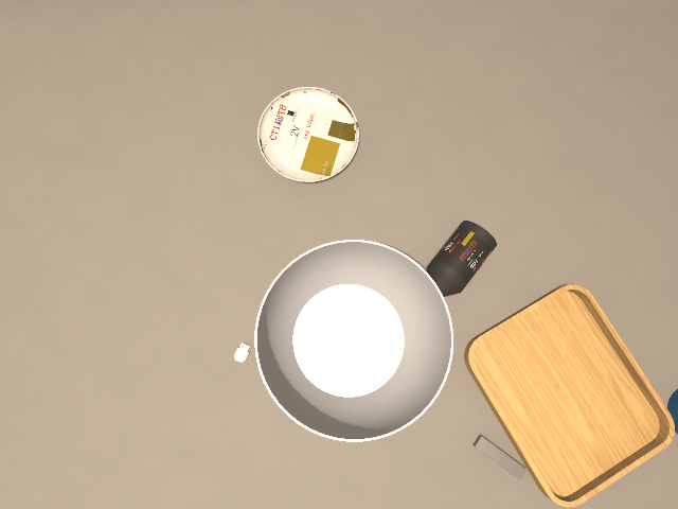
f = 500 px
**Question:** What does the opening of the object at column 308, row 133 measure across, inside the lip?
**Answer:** approximately 16.6 centimetres

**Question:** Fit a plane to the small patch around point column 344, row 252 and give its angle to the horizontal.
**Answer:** approximately 83°

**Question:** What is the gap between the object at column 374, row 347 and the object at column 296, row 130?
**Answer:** approximately 15.4 centimetres

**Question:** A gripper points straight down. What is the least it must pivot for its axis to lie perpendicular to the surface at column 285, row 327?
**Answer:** approximately 68°

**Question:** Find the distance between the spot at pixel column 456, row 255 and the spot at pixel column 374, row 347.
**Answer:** approximately 19.4 centimetres

